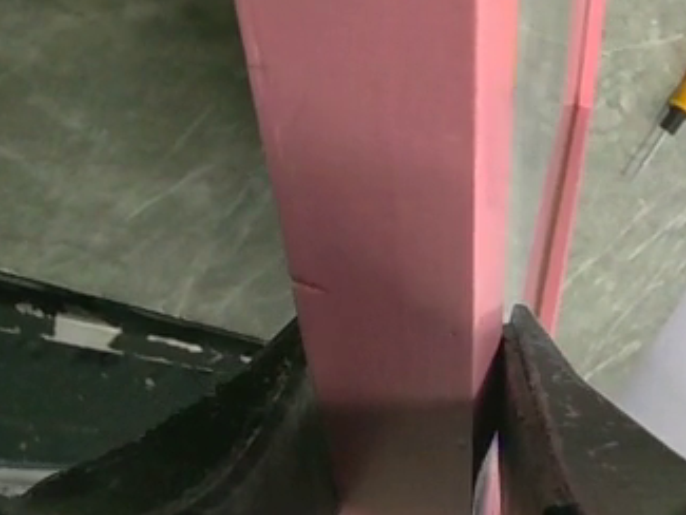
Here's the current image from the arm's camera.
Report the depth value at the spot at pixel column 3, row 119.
About 27.5 cm

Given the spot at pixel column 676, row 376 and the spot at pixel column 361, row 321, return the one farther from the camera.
The spot at pixel column 676, row 376

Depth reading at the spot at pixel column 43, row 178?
About 29.6 cm

